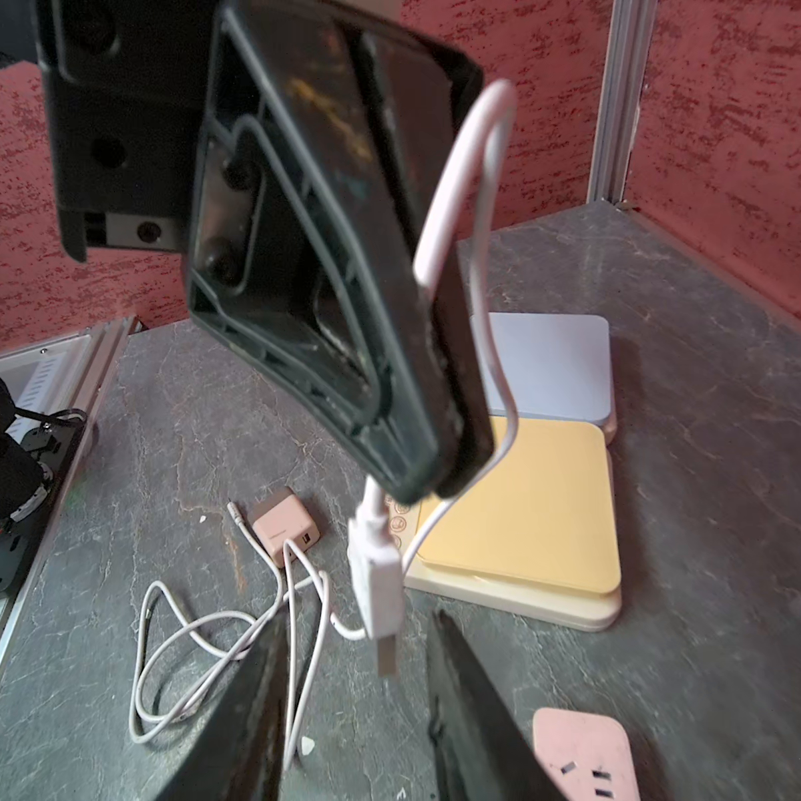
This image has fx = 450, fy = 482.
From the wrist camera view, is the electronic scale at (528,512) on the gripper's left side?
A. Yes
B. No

B.

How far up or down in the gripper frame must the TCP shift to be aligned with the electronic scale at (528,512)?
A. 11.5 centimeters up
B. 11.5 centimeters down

B.

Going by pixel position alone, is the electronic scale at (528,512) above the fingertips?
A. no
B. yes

B.

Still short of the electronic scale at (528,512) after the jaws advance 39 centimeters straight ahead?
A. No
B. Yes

A.

